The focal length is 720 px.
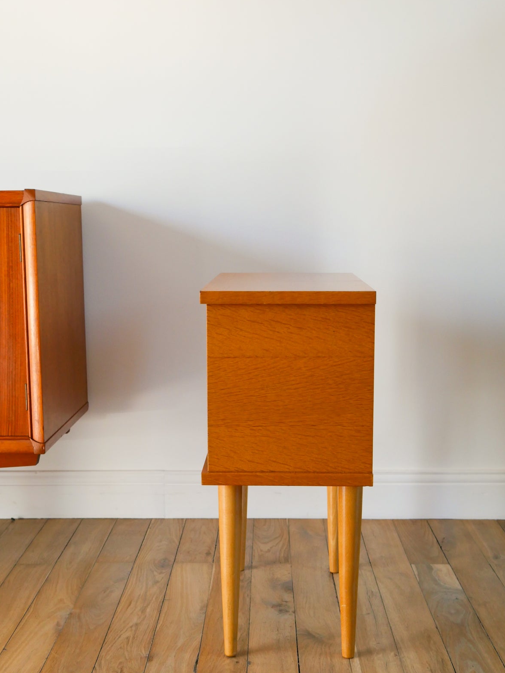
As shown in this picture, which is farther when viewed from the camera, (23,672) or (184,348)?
(184,348)

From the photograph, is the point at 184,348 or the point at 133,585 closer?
the point at 133,585

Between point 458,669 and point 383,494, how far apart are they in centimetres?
66

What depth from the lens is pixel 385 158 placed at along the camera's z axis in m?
1.75

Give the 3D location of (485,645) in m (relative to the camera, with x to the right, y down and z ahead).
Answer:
(0.42, 0.55, 1.28)

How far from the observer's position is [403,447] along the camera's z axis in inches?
72.8

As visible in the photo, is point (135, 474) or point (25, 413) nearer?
point (25, 413)

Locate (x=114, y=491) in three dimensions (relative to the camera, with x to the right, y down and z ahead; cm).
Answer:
(-36, 40, 186)

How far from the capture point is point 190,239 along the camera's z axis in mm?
1789

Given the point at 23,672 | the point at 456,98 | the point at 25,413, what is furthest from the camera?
the point at 456,98

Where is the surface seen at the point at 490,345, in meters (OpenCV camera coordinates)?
(0.60, 0.02, 1.82)

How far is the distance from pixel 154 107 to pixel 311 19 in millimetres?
425

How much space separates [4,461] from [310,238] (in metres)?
0.88

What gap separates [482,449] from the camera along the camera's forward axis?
1848 mm

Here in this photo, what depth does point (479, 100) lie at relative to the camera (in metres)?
1.73

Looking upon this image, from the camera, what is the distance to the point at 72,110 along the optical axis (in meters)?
1.74

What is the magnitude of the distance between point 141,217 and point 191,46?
42 centimetres

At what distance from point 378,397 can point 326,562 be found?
1.47 feet

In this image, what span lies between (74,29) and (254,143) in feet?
1.65

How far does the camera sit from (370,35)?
1.71 m

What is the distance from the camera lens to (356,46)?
171cm

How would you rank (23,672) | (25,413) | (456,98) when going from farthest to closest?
1. (456,98)
2. (25,413)
3. (23,672)

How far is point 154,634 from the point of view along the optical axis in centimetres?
132
